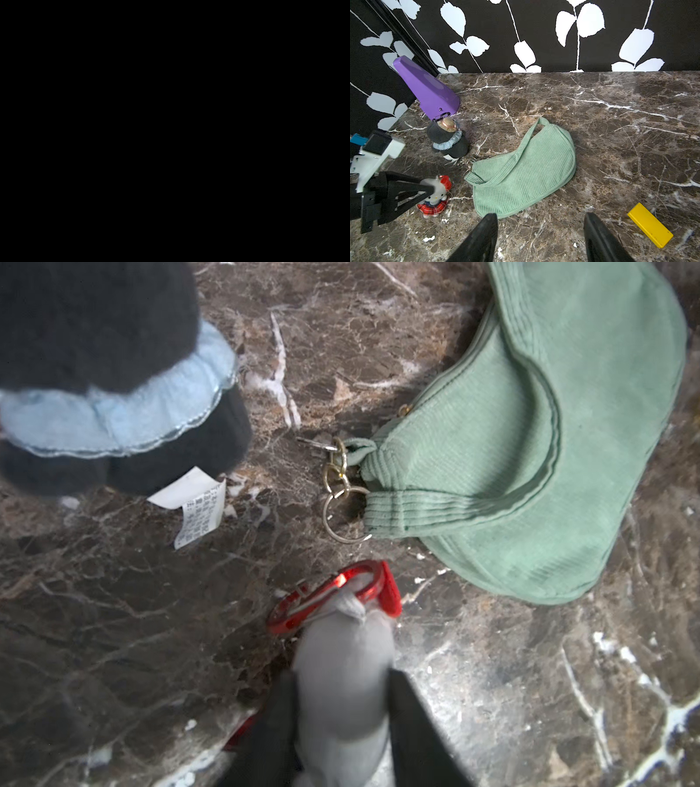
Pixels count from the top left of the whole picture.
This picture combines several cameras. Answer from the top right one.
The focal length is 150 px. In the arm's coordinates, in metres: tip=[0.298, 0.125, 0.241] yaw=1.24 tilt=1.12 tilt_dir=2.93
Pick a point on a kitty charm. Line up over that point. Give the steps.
Kitty charm: pixel (437, 193)
Going straight down, the gripper lands at: (568, 241)
Offset right in the picture ≈ -0.278 m
Offset up in the picture ≈ 0.080 m
Picture right, in the arm's axes = (cos(yaw), sin(yaw)) = (cos(1.24), sin(1.24)) = (0.325, 0.946)
Picture up, in the arm's axes = (-sin(yaw), cos(yaw)) = (-0.946, 0.325)
Move = offset right · picture right + offset up · picture up = -0.278 · (0.325, 0.946) + 0.080 · (-0.946, 0.325) = (-0.166, -0.237) m
Goal = tip + move = (0.298, 0.125) + (-0.166, -0.237) = (0.132, -0.112) m
Distance to move = √((-0.166)² + (-0.237)²) = 0.289 m
Lined up before moving (within 0.02 m)? 0.289 ≥ 0.02, so no
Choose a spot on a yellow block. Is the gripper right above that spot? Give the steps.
Yellow block: pixel (650, 227)
Going straight down, the gripper lands at: (568, 241)
Offset right in the picture ≈ 0.139 m
Offset up in the picture ≈ 0.017 m
Picture right, in the arm's axes = (cos(yaw), sin(yaw)) = (cos(1.24), sin(1.24)) = (0.325, 0.946)
Picture up, in the arm's axes = (-sin(yaw), cos(yaw)) = (-0.946, 0.325)
Move = offset right · picture right + offset up · picture up = 0.139 · (0.325, 0.946) + 0.017 · (-0.946, 0.325) = (0.029, 0.137) m
Goal = tip + move = (0.298, 0.125) + (0.029, 0.137) = (0.327, 0.262) m
Distance to move = √(0.029² + 0.137²) = 0.140 m
Lined up (within 0.02 m)? 0.140 ≥ 0.02, so no
